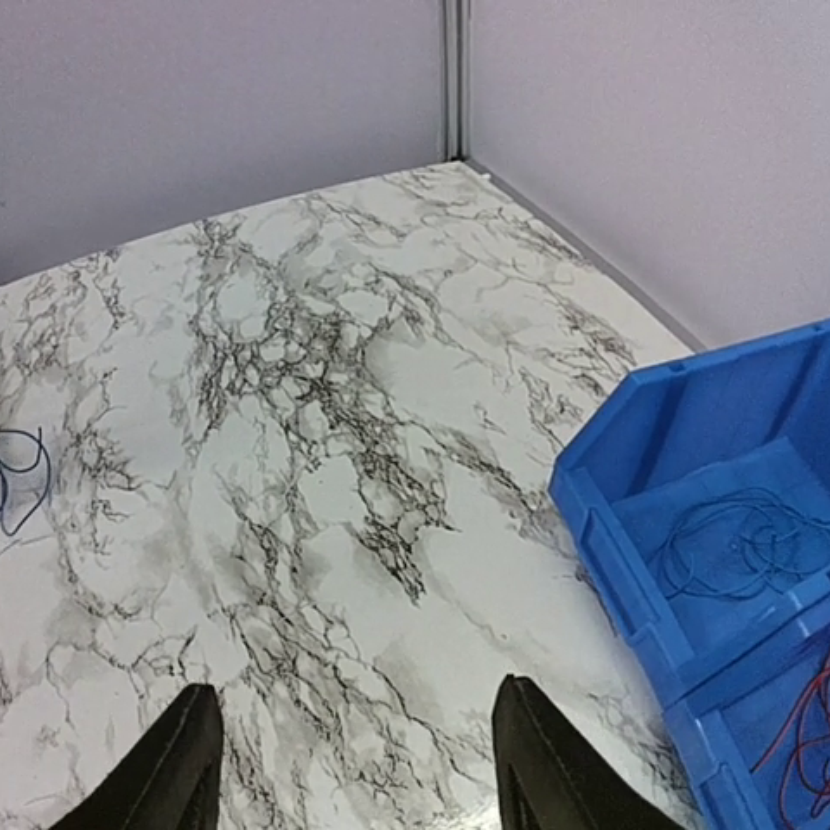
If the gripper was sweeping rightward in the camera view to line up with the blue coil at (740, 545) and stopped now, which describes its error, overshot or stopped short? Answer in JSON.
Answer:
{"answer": "stopped short"}
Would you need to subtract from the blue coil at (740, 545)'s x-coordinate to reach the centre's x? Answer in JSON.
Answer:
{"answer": "yes"}
